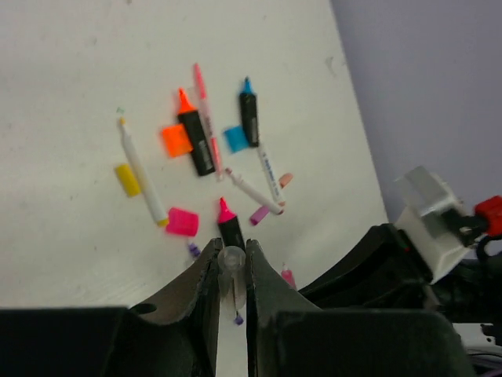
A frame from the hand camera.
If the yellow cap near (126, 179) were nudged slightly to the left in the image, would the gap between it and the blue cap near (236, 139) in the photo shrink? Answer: no
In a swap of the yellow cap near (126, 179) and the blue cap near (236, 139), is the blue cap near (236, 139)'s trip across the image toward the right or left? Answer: left
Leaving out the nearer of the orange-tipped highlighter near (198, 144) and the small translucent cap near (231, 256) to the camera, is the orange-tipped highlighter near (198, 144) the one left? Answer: yes
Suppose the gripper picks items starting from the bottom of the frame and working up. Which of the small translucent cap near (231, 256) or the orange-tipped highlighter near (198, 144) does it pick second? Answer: the orange-tipped highlighter
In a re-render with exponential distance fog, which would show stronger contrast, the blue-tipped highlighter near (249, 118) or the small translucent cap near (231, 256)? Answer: the small translucent cap
